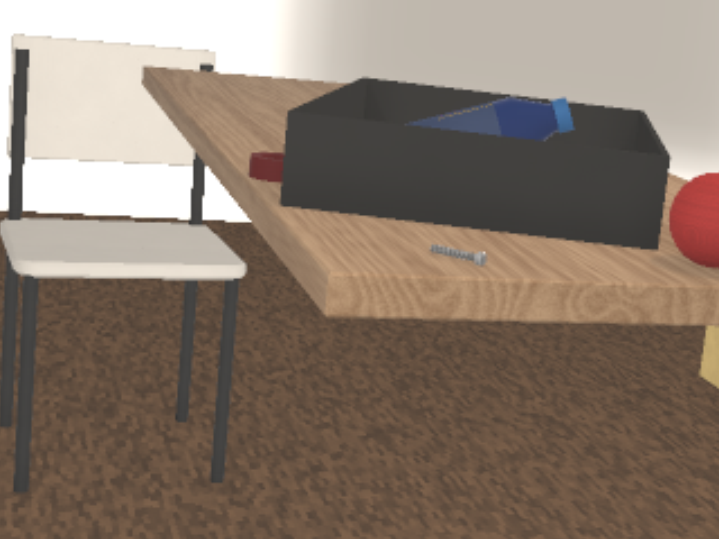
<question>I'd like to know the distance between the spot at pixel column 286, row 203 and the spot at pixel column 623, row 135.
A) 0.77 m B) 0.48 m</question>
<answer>B)</answer>
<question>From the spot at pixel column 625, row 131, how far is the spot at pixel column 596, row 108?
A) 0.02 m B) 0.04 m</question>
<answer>B)</answer>
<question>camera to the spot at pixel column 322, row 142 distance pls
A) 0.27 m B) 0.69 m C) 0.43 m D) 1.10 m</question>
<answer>D)</answer>
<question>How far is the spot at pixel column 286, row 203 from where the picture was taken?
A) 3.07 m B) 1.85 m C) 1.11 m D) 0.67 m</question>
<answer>C)</answer>
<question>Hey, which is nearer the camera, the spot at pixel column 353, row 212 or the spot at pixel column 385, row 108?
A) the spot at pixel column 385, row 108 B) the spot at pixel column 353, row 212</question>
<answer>B)</answer>
